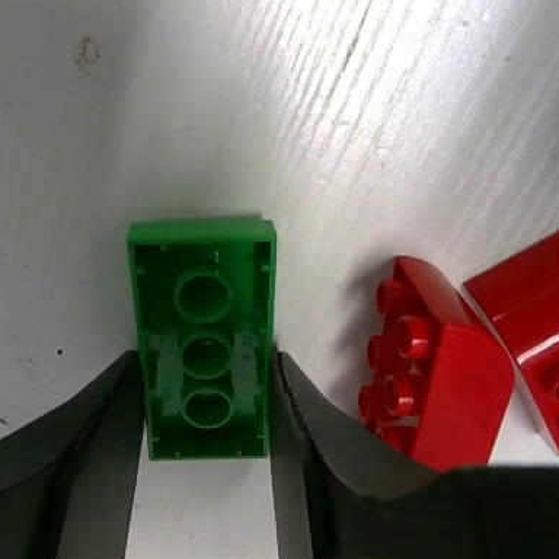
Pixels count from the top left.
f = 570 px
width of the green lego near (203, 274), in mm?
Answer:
30 millimeters, roughly.
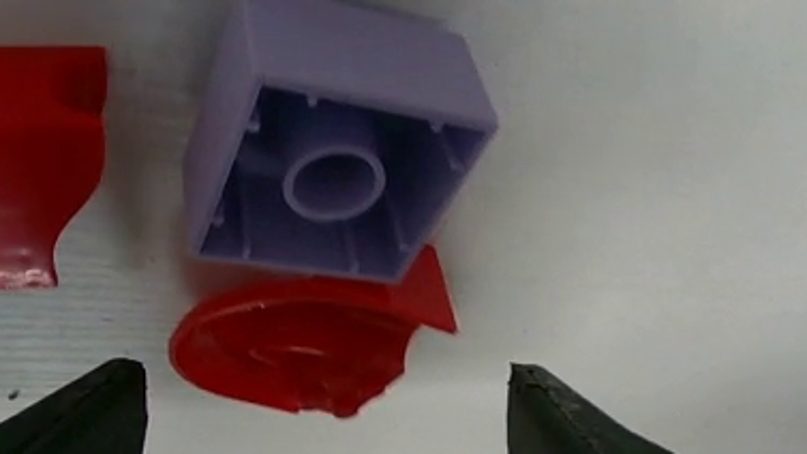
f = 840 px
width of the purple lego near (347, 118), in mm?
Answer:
34 millimeters, roughly.
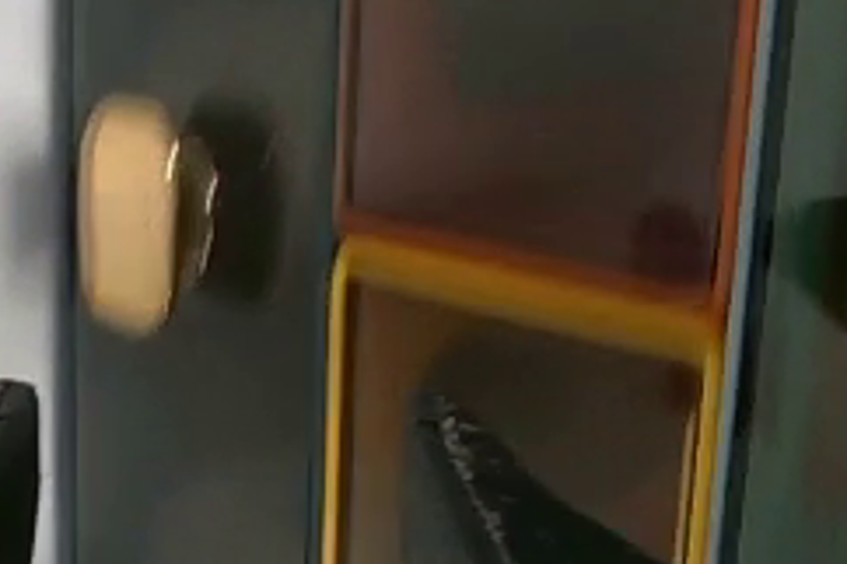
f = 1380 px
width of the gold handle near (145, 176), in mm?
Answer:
25 millimeters, roughly.
